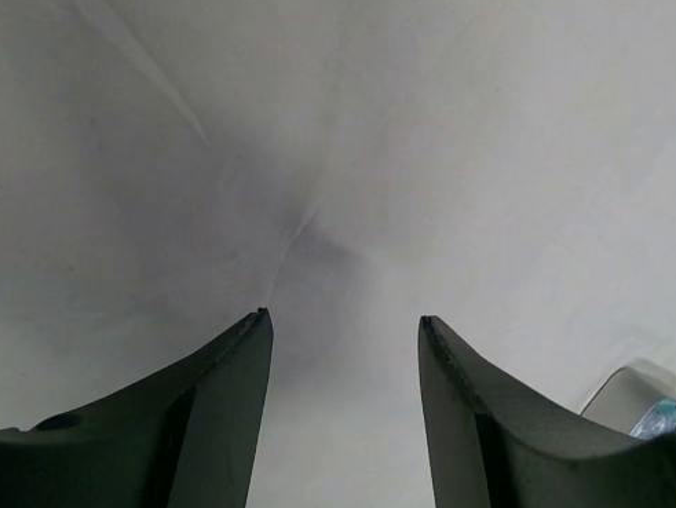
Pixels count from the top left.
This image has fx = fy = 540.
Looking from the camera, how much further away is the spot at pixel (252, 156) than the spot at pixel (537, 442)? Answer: roughly 91 millimetres
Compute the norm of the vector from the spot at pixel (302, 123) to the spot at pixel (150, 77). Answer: roughly 43 millimetres
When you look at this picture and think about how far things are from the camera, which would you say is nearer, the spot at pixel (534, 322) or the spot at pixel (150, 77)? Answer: the spot at pixel (150, 77)
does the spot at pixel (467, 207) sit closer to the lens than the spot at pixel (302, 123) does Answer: nope
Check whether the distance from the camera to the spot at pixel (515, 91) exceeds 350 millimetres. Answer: nope
